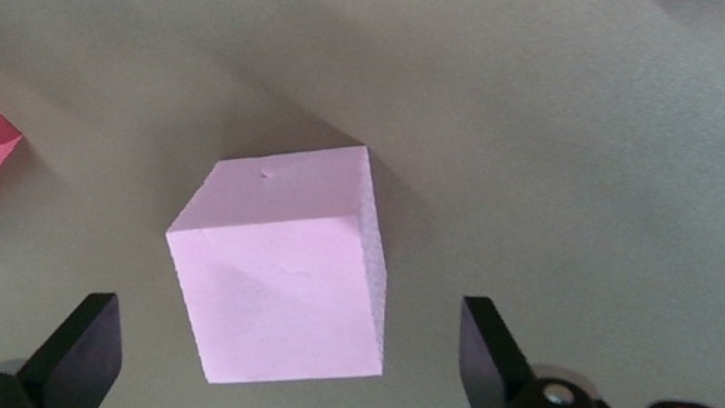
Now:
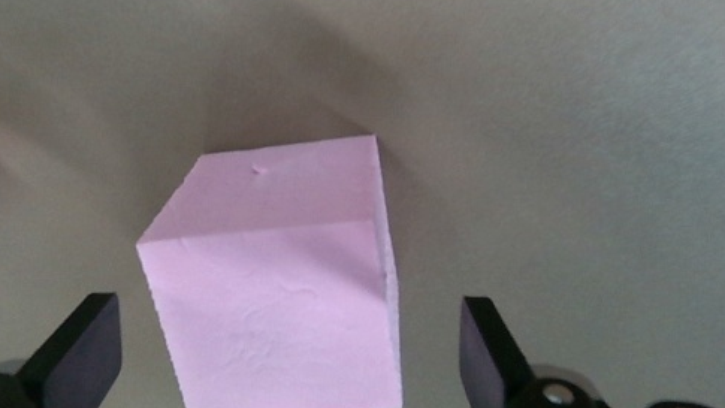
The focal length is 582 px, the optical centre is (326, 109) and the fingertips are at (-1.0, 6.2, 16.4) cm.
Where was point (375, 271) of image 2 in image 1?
[359, 257]
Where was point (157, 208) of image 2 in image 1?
[182, 204]
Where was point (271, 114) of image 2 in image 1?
[278, 127]
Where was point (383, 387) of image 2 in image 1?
[366, 355]
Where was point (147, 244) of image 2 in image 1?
[174, 233]
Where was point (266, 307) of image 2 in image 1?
[271, 286]
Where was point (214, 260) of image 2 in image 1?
[229, 247]
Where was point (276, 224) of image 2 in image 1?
[280, 218]
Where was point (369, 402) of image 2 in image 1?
[355, 368]
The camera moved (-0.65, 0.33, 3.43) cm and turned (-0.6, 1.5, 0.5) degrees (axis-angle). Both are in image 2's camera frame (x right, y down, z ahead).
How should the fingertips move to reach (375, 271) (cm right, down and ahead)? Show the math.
In image 1: (359, 257)
Lens distortion: small
Without the rotation = (359, 257) rotated by (0.6, -1.5, -0.5) degrees = (345, 250)
Disparity in x = 345 - 375 = -30 px
Pixels from centre = 345 - 326 = 19 px
Depth = (focal length * move right - pixels from centre * move ahead) / disparity = (582 * (-0.65) - 19 * 3.43) / (-30) = (-378.3 - 65.17) / (-30) = -443.47 / (-30) = 14.8 cm
Right of the camera = (x - centre x) * depth / focal length = (375 - 326) * 14.8 / 582 = 1.2 cm
Down from the camera = (y - centre y) * depth / focal length = (271 - 109) * 14.8 / 582 = 4.1 cm
From the fingertips = (right, down, depth) - fingertips = (1.2, 4.1, 14.8) - (-1.0, 6.2, 16.4) = (2.2, -2.1, -1.6) cm
Between the fingers? no
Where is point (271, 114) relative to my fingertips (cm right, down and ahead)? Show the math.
In image 1: (278, 127)
Lens distortion: small
Without the rotation = (278, 127) rotated by (0.6, -1.5, -0.5) degrees = (263, 121)
Disparity in x = 263 - 271 = -8 px, too small to triangulate
Estimated depth ≈ 20.0 cm
Right of the camera = (x - centre x) * depth / focal length = (271 - 326) * 20.0 / 582 = -1.9 cm
Down from the camera = (y - centre y) * depth / focal length = (114 - 109) * 20.0 / 582 = 0.2 cm
From the fingertips = (right, down, depth) - fingertips = (-1.9, 0.2, 20.0) - (-1.0, 6.2, 16.4) = (-0.9, -6.0, 3.6) cm
Between the fingers? no
